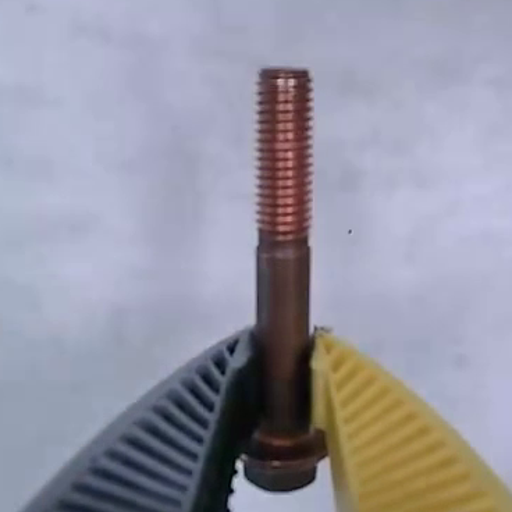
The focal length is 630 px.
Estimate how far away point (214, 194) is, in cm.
16.7
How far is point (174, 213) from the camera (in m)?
0.169
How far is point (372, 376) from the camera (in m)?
0.117
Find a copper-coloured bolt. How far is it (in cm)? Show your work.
Location: (284, 451)
Edge pixels: (284, 68), (284, 490)
Size in the image = 490 - 68 = 422 px
Actual size ~ 8.1 cm
Depth = focal length * actual size / size in the image = 630 * 8.1 / 422 = 12.1 cm
